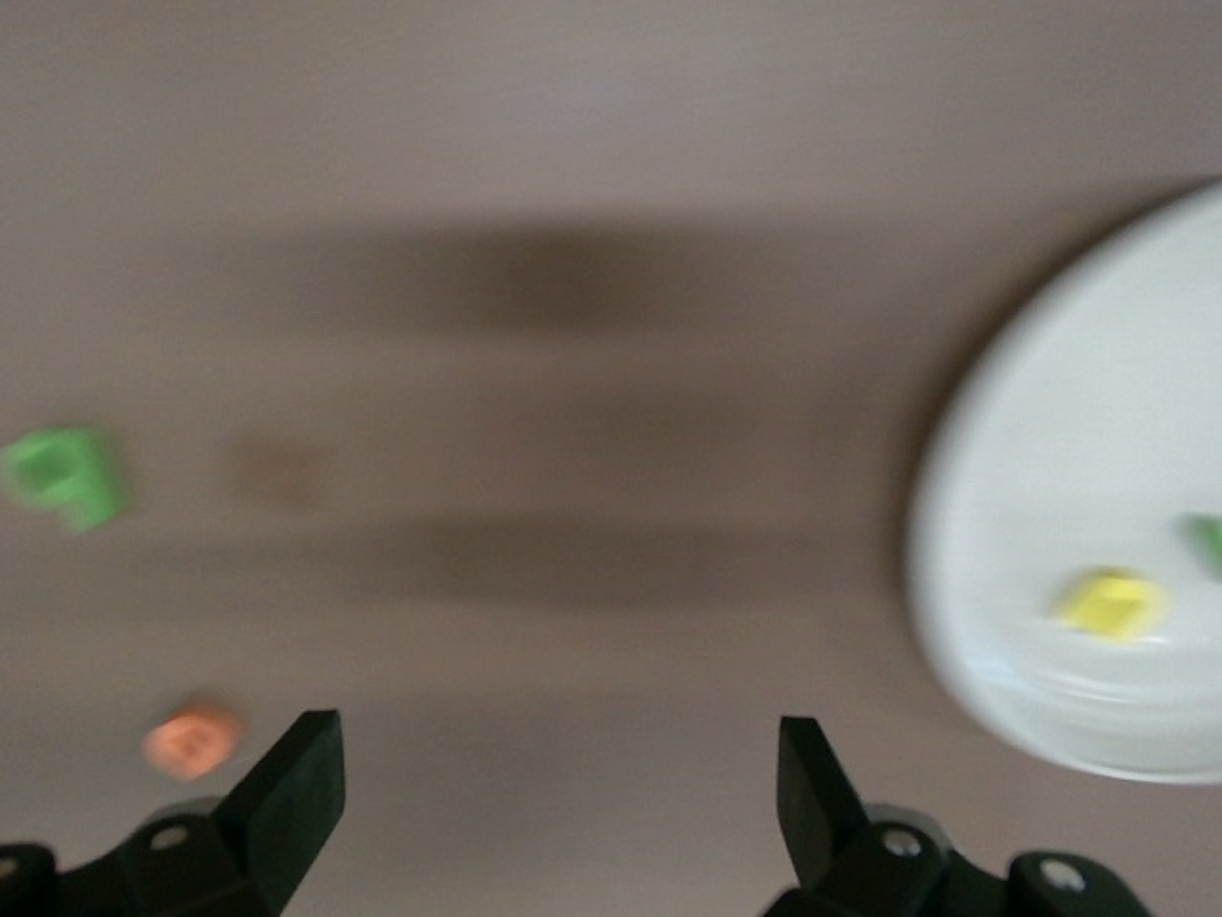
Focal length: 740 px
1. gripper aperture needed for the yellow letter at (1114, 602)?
Approx. 0.9 inches
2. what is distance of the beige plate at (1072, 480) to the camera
Approx. 9.1 inches
